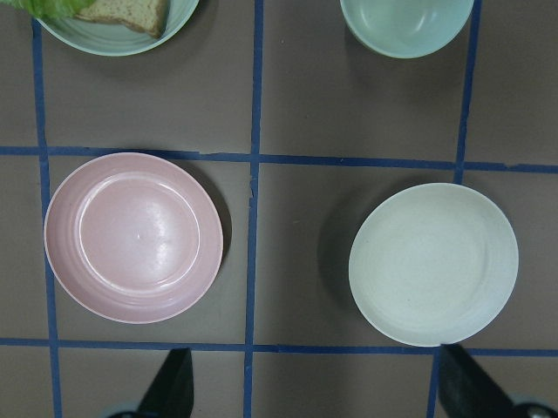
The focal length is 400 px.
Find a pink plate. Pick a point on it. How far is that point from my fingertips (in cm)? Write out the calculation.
Where the fingertips would meet: at (312, 355), depth ≈ 16.0 cm
Pink plate: at (134, 232), depth ≈ 48.3 cm
Forward = object depth - fingertip depth = 48.3 - 16.0 = 32.3 cm
Right of the fingertips ≈ -18.7 cm
Down from the fingertips ≈ -3.1 cm
Total distance = sqrt(forward^2 + right^2 + down^2) = sqrt(32.3^2 + (-18.7)^2 + (-3.1)^2) = 37.5 cm
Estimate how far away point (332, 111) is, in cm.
46.7
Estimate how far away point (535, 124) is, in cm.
47.7
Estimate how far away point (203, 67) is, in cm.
45.5
